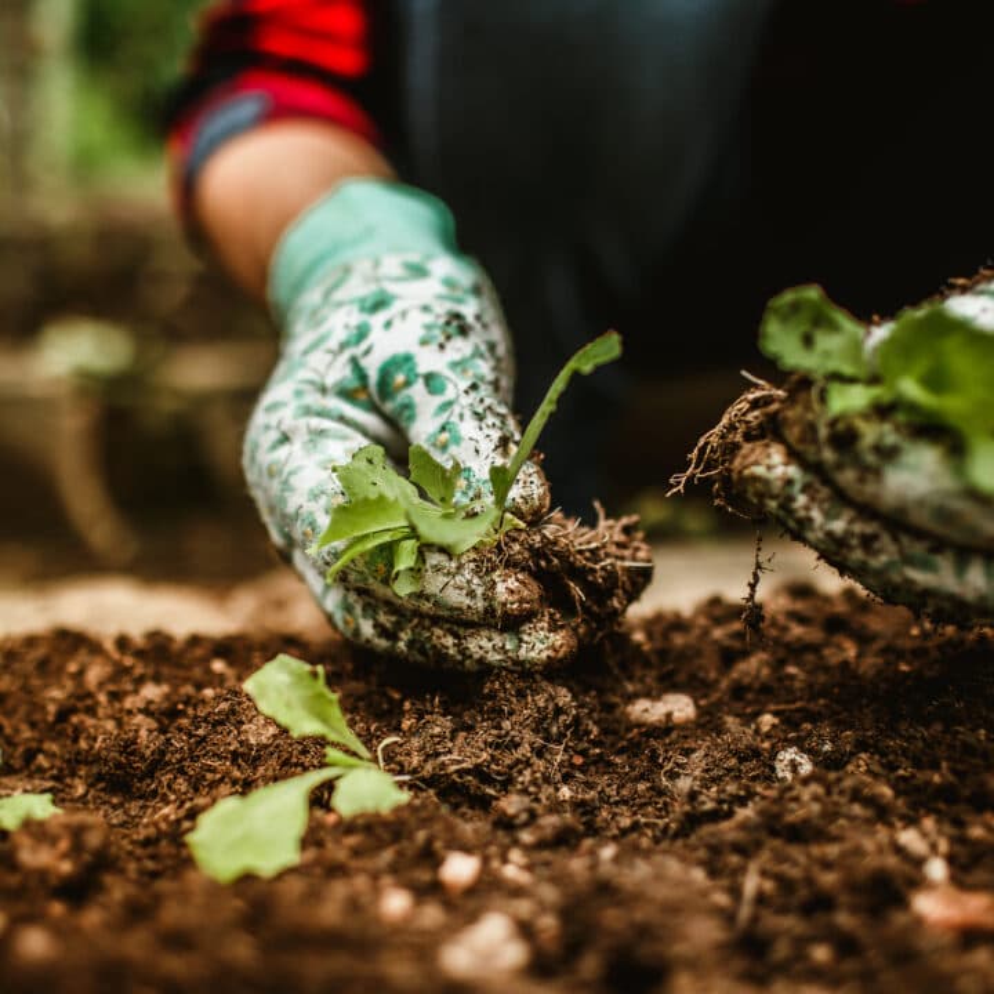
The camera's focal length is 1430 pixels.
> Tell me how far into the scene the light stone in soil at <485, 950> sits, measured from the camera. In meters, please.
0.360 meters
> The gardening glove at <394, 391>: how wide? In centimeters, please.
10.0 centimeters
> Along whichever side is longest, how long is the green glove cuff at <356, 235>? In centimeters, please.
8.5 centimeters
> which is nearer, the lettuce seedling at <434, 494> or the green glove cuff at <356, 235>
the lettuce seedling
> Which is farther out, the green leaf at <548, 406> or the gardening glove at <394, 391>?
the gardening glove
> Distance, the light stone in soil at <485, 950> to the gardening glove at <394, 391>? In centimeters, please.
22.3 centimeters
